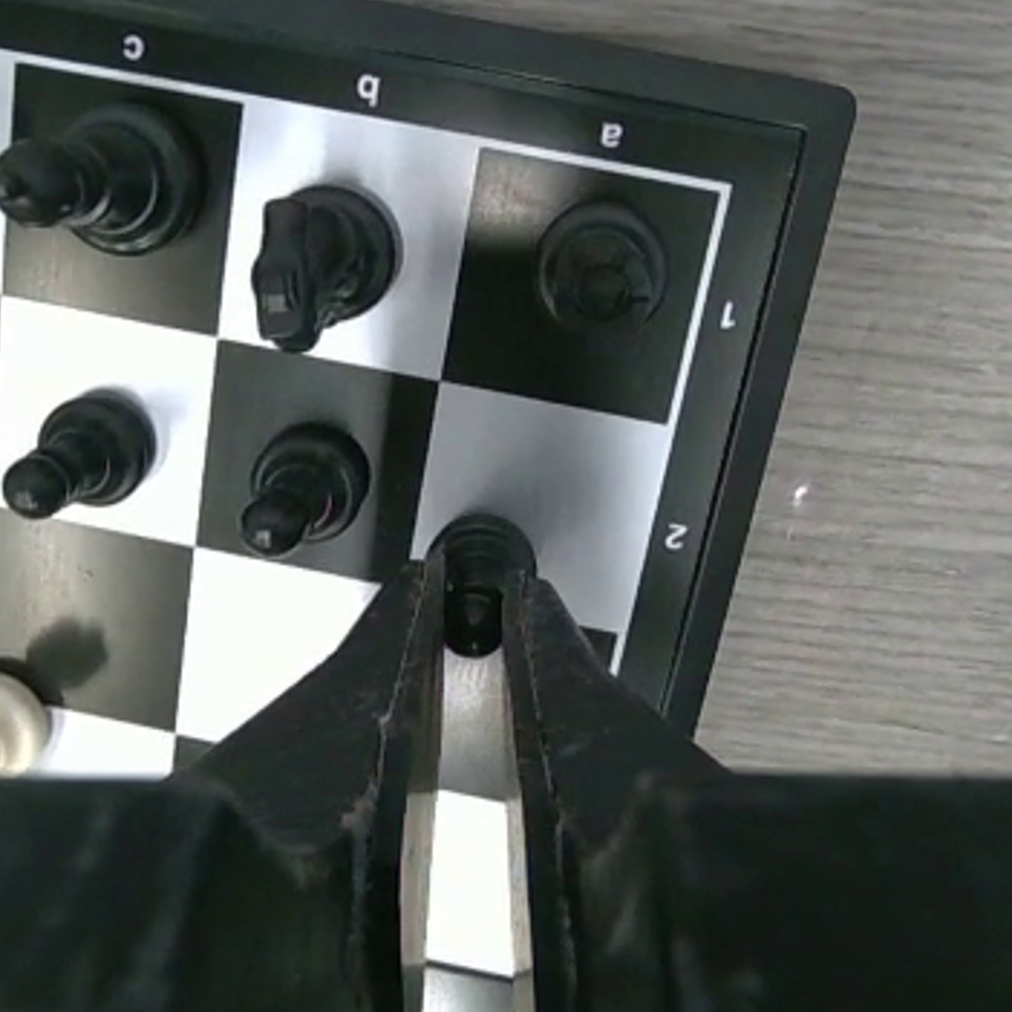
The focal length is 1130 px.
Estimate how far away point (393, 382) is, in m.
0.155
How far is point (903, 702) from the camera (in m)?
0.178
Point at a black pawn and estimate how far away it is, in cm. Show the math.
Pixel: (482, 549)
Opposite edges: (481, 514), (481, 655)
Size in pixels = 655 - 514 = 141 px
Physical size ≈ 2.0 cm
Depth = focal length × physical size / size in pixels = 1130 × 2.0 / 141 = 16.0 cm
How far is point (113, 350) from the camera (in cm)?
15.7
